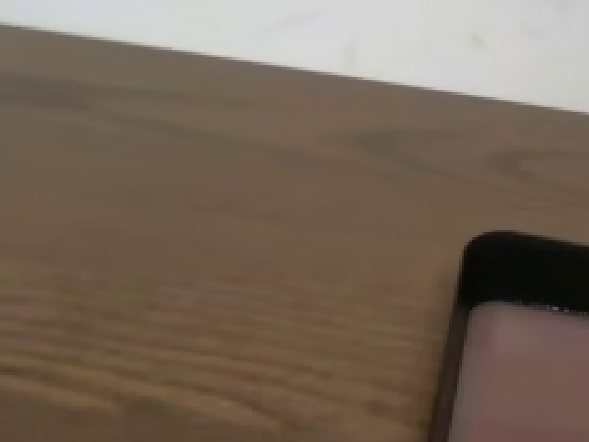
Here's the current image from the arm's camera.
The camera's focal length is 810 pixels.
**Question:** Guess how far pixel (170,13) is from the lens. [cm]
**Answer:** approx. 62.2 cm

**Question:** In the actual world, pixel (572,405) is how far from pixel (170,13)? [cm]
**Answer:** approx. 42.5 cm

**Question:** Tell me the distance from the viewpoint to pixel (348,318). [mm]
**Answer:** approx. 378 mm

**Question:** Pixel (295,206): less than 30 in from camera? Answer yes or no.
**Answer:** yes

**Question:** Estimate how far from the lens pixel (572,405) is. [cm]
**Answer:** approx. 32.2 cm

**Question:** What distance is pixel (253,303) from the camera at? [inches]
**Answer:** approx. 15.2 in

